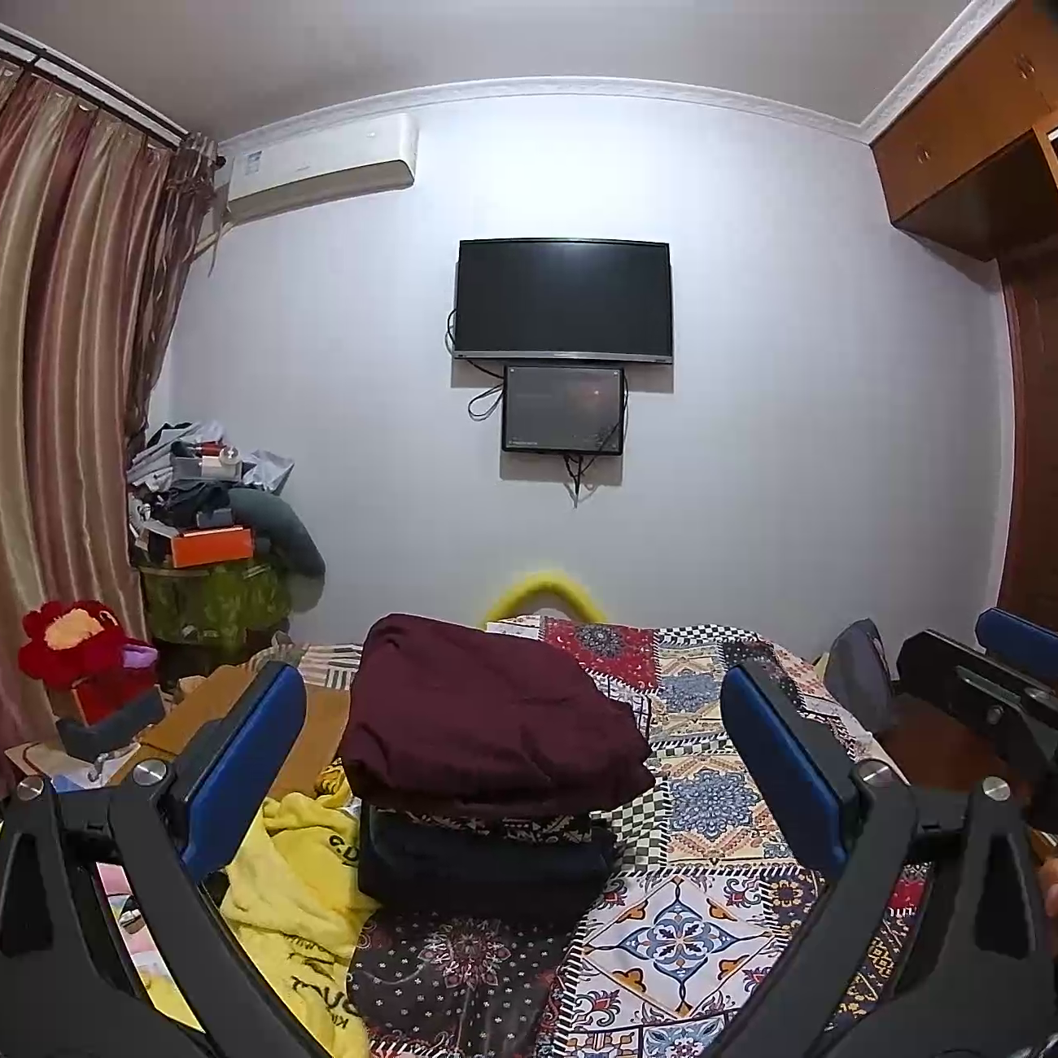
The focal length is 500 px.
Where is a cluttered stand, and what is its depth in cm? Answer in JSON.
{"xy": [218, 561], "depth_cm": 136.3}
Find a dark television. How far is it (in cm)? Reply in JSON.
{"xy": [562, 296], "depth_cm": 152.0}
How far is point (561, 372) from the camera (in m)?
1.550
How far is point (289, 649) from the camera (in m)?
1.185
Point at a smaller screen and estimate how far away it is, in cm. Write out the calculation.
Location: (562, 408)
Endpoints: (501, 410), (625, 413)
Span in pixels = sqrt((625 - 501)^2 + (413 - 410)^2) = 124 px
Actual span: about 39.8 cm
Distance from the camera = focal length * actual span / span in pixels = 500 * 39.8 / 124 = 160.5 cm
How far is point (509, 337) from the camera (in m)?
1.557
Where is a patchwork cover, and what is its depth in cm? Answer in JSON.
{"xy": [716, 814], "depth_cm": 50.7}
